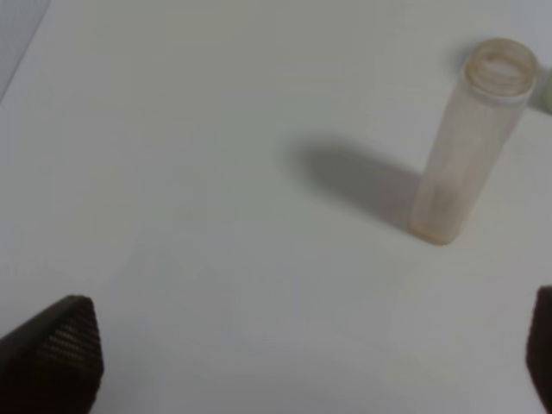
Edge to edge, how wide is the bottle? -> 3.8 centimetres
